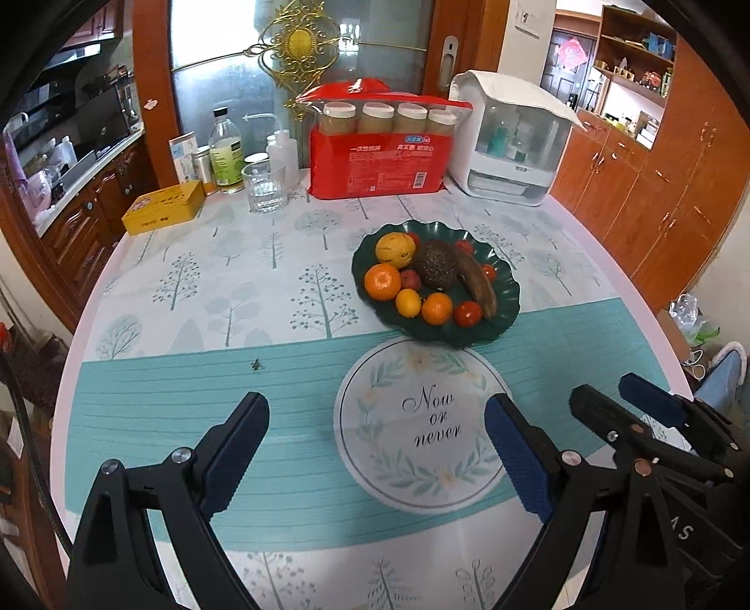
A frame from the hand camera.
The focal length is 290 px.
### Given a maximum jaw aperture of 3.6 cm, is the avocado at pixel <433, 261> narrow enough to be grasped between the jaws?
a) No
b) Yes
a

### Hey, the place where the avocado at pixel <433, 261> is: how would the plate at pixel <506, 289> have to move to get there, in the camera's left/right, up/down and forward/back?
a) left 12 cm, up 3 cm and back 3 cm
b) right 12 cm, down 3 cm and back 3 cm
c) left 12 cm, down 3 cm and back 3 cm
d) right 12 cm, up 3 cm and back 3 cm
a

